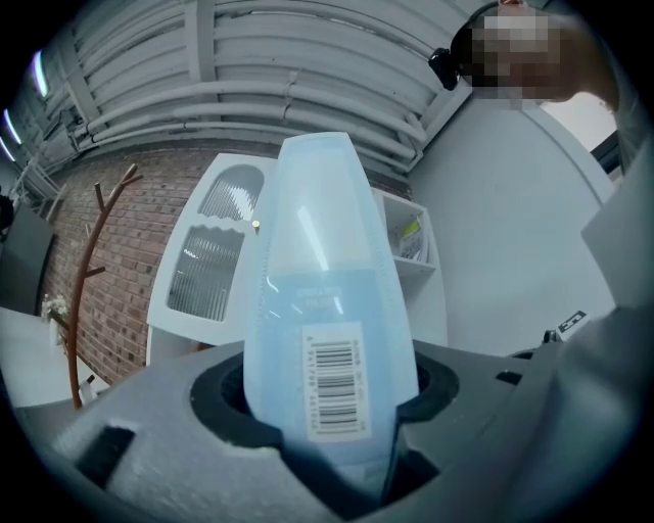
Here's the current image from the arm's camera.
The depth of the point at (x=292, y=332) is 63 mm.
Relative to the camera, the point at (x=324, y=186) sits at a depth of 99 mm.
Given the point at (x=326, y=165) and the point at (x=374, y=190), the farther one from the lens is the point at (x=374, y=190).
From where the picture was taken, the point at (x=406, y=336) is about 61 mm away.
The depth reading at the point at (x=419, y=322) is 614 mm.
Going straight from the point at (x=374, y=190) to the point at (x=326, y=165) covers 620 mm.
